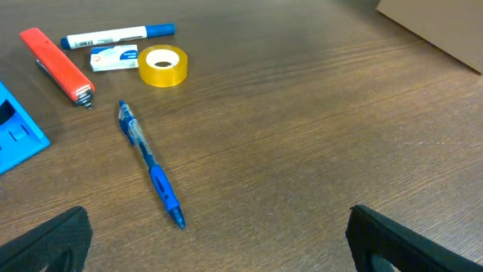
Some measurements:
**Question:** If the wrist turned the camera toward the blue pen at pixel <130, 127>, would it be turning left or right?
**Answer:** Left

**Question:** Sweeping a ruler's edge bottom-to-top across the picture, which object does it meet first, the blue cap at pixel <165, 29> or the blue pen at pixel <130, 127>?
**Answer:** The blue pen

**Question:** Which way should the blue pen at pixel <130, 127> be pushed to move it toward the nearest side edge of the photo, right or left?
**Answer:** Left

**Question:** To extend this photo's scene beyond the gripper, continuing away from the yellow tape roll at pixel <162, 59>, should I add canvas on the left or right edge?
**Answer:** Right

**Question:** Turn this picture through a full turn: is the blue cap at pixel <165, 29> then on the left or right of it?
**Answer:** Left

